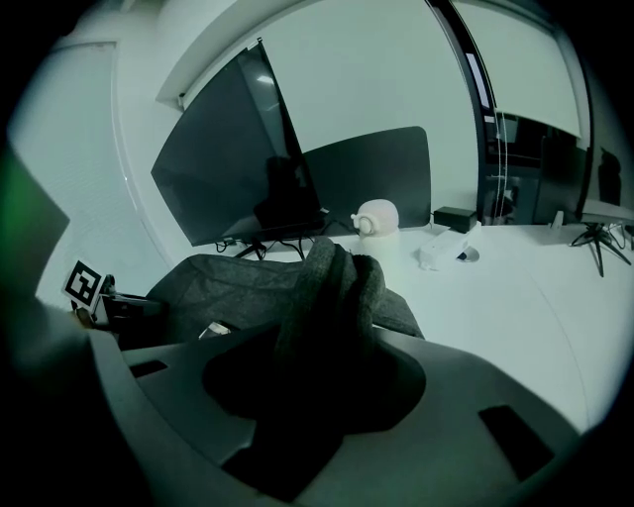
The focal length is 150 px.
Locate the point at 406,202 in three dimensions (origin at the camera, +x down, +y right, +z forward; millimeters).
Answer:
(-117, 214, 318)

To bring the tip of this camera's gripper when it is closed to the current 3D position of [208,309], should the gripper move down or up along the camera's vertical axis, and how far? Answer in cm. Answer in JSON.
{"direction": "down", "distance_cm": 5.3}

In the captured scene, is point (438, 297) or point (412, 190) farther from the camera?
point (412, 190)

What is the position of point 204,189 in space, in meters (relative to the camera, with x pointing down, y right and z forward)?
(-0.161, -0.293, 0.319)

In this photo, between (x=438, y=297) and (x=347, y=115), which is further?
(x=347, y=115)

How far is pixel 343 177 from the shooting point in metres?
0.34

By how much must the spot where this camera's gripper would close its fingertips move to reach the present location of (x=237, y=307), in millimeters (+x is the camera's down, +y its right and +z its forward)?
(42, -128, 121)

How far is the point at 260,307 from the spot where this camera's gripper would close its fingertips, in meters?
0.14

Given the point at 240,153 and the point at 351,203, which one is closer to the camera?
the point at 240,153

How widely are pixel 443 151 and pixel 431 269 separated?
424 mm

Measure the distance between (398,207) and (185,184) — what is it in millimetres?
587

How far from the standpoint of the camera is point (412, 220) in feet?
1.10

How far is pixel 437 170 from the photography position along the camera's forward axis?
15.10 inches

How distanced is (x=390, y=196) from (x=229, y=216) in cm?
40.4

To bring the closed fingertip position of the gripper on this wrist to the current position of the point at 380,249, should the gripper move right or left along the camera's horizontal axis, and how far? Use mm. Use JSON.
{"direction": "right", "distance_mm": 104}

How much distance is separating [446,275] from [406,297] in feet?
0.28

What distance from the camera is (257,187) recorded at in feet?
0.90

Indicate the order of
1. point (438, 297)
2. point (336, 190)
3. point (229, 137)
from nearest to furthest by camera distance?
point (438, 297), point (229, 137), point (336, 190)

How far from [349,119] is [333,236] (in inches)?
15.75

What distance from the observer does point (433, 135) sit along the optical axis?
32.9cm

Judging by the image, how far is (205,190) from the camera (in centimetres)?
32.0

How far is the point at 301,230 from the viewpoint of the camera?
12.08 inches

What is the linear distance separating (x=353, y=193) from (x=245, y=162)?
0.827 feet

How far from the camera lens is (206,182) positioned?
0.30 metres

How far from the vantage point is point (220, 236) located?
419mm

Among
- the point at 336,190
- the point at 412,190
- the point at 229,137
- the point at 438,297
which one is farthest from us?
the point at 336,190

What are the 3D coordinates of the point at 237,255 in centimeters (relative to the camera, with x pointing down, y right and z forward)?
(1.6, -28.2, 49.0)
